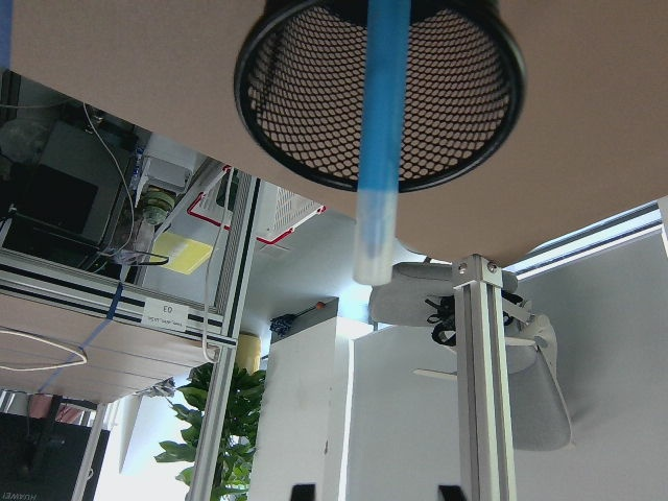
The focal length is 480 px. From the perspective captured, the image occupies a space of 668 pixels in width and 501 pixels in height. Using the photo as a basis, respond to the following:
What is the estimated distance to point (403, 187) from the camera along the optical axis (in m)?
0.193

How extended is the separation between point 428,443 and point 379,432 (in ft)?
1.140

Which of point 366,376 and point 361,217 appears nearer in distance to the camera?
point 361,217

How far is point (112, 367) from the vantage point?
1.216 m

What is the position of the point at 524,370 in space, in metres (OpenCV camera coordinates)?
(0.605, 0.385, 1.531)

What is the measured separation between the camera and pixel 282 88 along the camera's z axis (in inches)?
7.14

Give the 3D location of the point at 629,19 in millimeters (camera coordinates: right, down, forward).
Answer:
(137, -107, 222)

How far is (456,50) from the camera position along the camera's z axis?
0.191 metres

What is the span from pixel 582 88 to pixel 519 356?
137.8cm

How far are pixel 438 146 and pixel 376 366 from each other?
2.511 m

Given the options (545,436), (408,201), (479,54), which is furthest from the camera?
(545,436)

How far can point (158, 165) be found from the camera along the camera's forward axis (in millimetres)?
1456

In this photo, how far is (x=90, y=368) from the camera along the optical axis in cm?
125.3

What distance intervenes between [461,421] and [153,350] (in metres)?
0.775

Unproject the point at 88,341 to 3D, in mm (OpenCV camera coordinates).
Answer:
(-507, 192, 991)

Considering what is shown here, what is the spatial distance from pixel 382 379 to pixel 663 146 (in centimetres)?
234.5

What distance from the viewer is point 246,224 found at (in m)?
1.063

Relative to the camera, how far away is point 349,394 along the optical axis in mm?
2760

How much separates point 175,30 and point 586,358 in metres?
1.731

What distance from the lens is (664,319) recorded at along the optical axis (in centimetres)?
146.4

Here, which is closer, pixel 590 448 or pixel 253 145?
pixel 253 145

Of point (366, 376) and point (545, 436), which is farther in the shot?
point (366, 376)

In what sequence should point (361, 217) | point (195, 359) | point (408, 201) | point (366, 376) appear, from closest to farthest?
point (361, 217) < point (408, 201) < point (195, 359) < point (366, 376)
